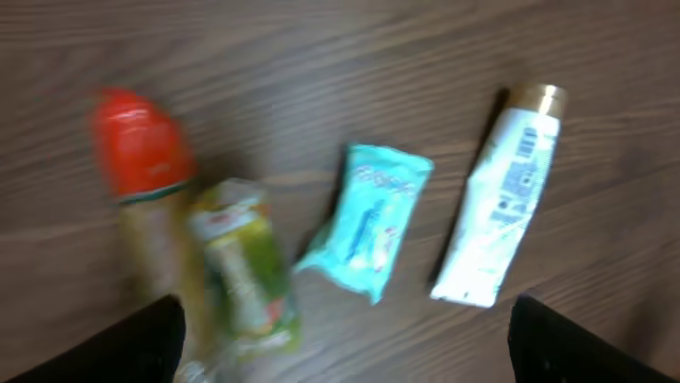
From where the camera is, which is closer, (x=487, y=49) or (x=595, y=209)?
(x=487, y=49)

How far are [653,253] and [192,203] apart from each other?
0.504 metres

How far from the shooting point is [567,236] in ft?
1.217

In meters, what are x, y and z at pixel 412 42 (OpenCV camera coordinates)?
(0.064, -0.134, 0.307)

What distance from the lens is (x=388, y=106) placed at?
30.8 cm

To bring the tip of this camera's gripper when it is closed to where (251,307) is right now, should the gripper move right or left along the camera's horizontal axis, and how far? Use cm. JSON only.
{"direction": "left", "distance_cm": 6.3}

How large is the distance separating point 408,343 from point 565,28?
0.350 meters

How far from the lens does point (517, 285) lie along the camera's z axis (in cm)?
36.4

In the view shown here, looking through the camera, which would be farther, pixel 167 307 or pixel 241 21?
pixel 241 21

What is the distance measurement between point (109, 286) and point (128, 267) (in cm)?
2.1

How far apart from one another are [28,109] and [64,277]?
0.128 metres

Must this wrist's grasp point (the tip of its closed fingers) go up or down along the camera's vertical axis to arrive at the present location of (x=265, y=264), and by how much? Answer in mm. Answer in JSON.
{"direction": "down", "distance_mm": 21}

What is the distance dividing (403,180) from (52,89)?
0.903 feet

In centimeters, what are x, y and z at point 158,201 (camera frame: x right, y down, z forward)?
(-11.5, 0.6, 21.6)

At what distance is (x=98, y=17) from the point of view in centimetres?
25.1

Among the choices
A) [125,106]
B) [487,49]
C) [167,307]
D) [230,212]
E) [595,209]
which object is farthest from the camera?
[595,209]

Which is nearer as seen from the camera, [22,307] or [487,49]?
[22,307]

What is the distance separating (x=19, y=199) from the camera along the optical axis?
253mm

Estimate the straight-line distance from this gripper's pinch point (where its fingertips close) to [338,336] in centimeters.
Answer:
25.1

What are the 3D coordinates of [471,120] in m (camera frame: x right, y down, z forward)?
(0.124, -0.068, 0.328)

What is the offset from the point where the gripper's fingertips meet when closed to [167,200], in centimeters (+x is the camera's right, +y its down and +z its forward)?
(-11.1, -2.8, 12.6)

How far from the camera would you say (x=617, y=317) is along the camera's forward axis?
402mm

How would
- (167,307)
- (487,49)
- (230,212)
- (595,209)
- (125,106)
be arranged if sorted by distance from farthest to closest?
(595,209)
(487,49)
(230,212)
(125,106)
(167,307)

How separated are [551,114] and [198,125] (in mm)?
296

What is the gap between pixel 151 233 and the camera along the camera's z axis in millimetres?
216

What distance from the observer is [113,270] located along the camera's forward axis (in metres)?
0.273

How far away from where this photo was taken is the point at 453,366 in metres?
0.358
